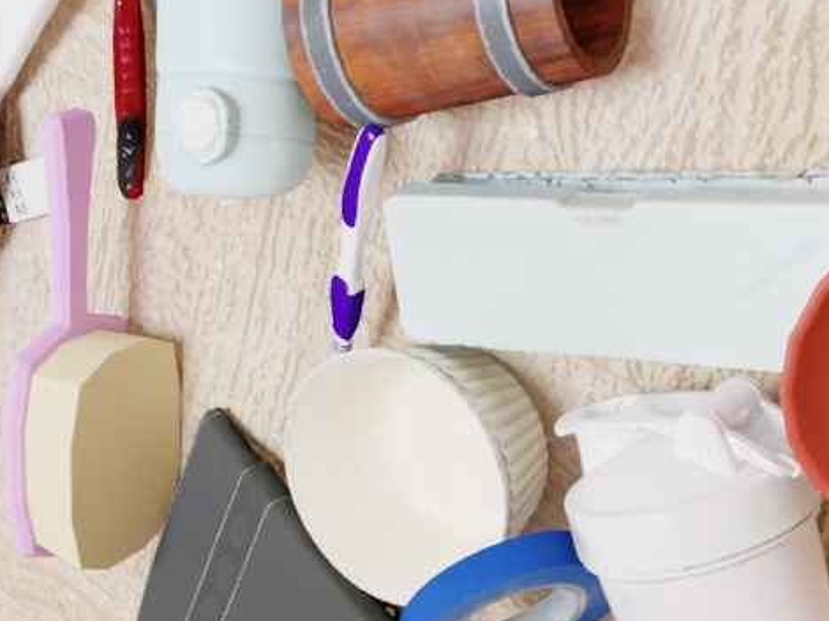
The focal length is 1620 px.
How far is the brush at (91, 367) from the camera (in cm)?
78.3
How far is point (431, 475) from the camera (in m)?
0.669
